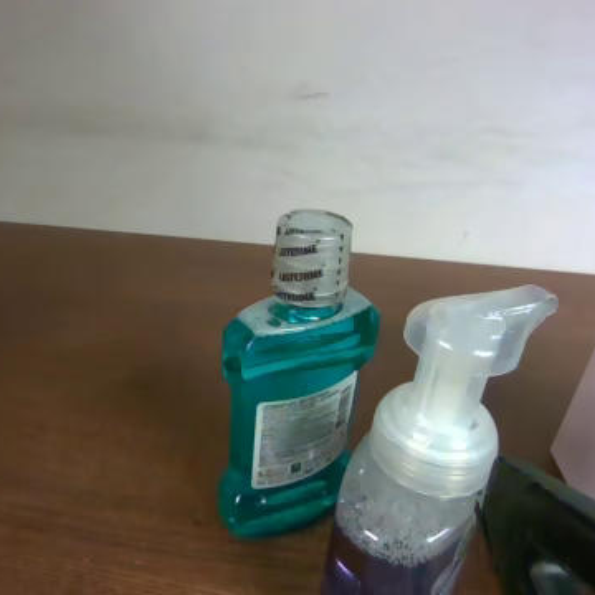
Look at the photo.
The side of the gripper that the soap bottle @ <417, 473> is on is the right.
For the fingertips to be even with the teal mouthwash bottle @ <299, 337>, the arm must advance five inches.
